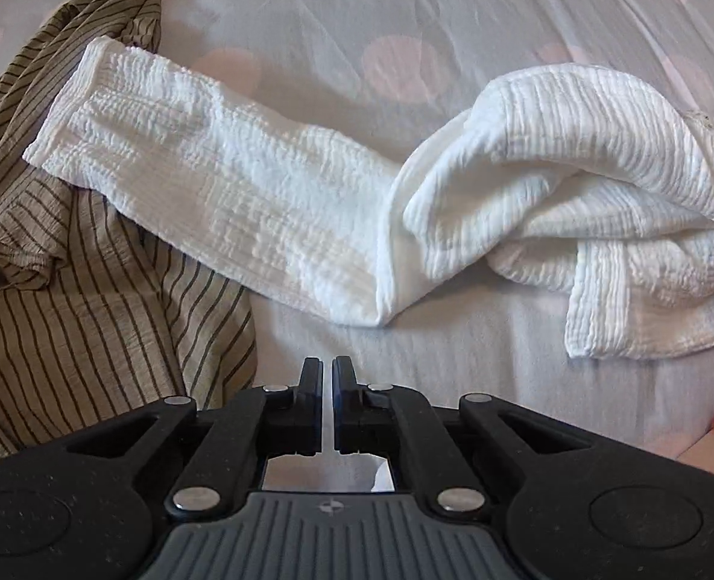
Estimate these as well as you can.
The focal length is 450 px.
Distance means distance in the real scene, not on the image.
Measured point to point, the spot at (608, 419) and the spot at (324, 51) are 346 millimeters apart.
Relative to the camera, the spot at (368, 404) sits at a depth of 107 millimeters.
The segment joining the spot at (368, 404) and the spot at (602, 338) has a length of 208 millimeters.
